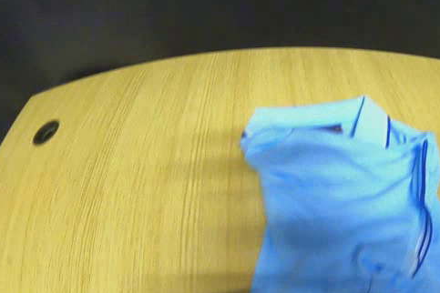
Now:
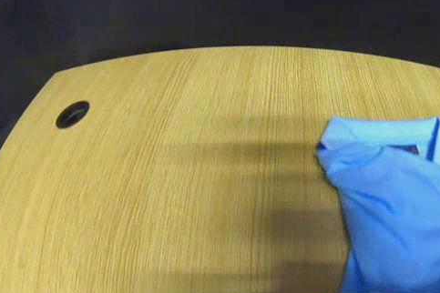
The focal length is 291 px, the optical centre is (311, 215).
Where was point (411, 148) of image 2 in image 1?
[334, 128]
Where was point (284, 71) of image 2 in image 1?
[223, 73]
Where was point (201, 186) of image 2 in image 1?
[146, 181]
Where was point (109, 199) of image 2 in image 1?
[75, 200]
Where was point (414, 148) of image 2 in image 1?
[337, 127]
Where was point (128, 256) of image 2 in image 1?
[89, 246]
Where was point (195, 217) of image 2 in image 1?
[140, 208]
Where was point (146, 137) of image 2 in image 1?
[104, 145]
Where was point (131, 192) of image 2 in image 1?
[91, 192]
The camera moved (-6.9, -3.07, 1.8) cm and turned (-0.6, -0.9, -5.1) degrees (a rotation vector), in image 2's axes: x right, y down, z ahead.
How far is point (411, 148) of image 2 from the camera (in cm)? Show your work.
In image 1: (334, 128)
Lens distortion: too large to triangulate
Estimated depth ≈ 31.3 cm
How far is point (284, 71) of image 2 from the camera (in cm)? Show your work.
In image 1: (223, 73)
Lens distortion: too large to triangulate
Estimated depth ≈ 36.7 cm
